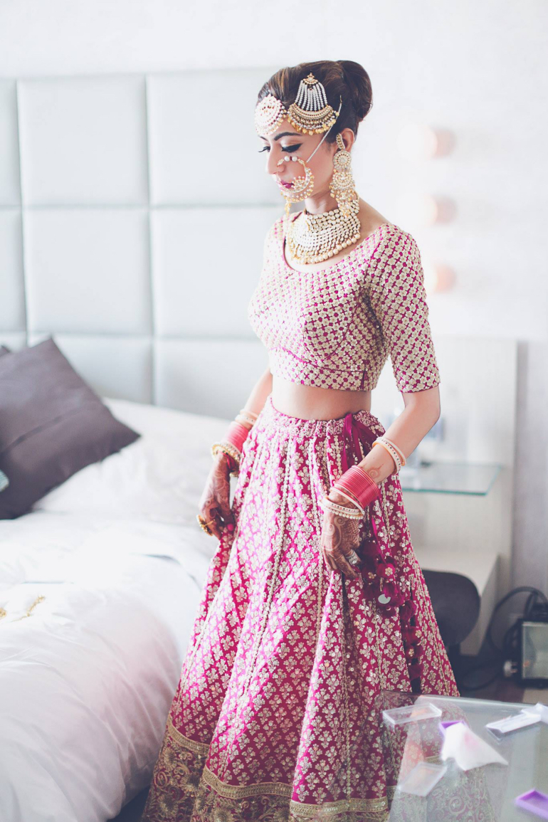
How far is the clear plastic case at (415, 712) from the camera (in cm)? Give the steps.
Edge pixels: (384, 721), (441, 709)
Real span ≈ 9.3 cm
Apparent span = √((441 - 384)² + (721 - 709)²) = 58 px
Focal length ≈ 800 px
Distance from the camera = focal length · real span / apparent span = 800 · 9.3 / 58 = 128.3 cm
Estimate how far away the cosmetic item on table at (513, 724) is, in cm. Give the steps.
Edge pixels: (489, 731), (539, 714)
Real span ≈ 8.6 cm
Apparent span = √((539 - 489)² + (731 - 714)²) = 53 px
Distance from the camera = focal length · real span / apparent span = 800 · 8.6 / 53 = 129.8 cm
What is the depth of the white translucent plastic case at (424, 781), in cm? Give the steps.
Edge pixels: (396, 790), (446, 764)
Real span ≈ 8.3 cm
Apparent span = √((446 - 396)² + (790 - 764)²) = 56 px
Distance from the camera = focal length · real span / apparent span = 800 · 8.3 / 56 = 118.6 cm
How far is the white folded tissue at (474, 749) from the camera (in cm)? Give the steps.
Edge pixels: (455, 722), (506, 765)
Real span ≈ 10.2 cm
Apparent span = √((506 - 455)² + (765 - 722)²) = 67 px
Distance from the camera = focal length · real span / apparent span = 800 · 10.2 / 67 = 121.8 cm
